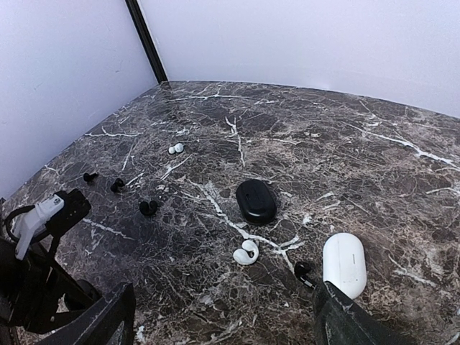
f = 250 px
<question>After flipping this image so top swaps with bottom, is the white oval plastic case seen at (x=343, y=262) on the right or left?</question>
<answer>right</answer>
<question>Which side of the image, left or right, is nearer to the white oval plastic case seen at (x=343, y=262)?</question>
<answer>right</answer>
